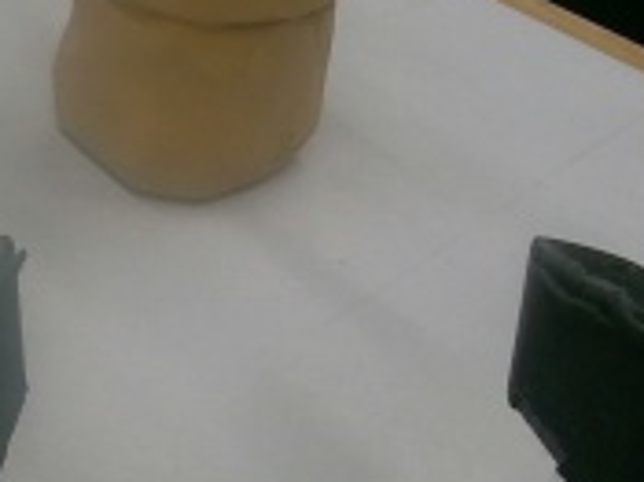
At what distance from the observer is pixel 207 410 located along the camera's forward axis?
0.182 meters

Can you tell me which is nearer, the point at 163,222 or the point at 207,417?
the point at 207,417

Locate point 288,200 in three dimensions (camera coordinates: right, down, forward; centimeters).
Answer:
(-1.1, -1.3, 25.5)

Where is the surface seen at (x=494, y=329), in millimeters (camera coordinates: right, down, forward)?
(48, 25, 234)

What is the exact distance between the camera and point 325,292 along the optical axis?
0.226 metres

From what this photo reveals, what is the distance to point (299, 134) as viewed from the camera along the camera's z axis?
251mm

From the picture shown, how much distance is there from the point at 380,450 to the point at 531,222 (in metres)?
0.125

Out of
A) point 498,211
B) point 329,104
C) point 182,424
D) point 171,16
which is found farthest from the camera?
point 329,104

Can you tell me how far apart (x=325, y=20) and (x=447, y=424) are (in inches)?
4.52

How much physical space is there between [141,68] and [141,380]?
0.084 meters

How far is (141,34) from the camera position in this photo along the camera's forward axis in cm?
20.6

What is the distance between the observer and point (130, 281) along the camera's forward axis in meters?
0.207

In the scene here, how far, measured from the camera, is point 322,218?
253 mm

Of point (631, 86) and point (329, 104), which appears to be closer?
point (329, 104)

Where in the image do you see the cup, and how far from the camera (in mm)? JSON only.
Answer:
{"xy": [200, 31], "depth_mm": 203}

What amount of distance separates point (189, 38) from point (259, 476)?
0.110 meters

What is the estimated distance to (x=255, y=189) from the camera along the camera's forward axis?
25.4 cm

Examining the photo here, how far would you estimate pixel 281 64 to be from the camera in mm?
222
